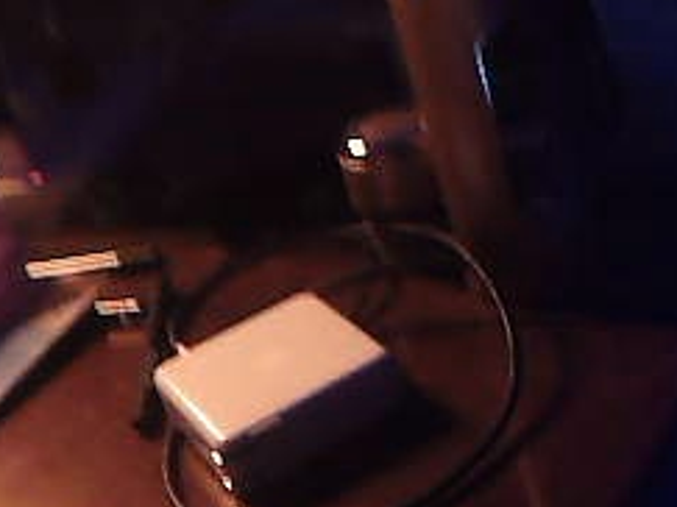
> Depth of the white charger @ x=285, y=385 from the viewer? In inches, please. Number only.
19.6
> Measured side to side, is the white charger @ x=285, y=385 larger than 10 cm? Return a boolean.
False
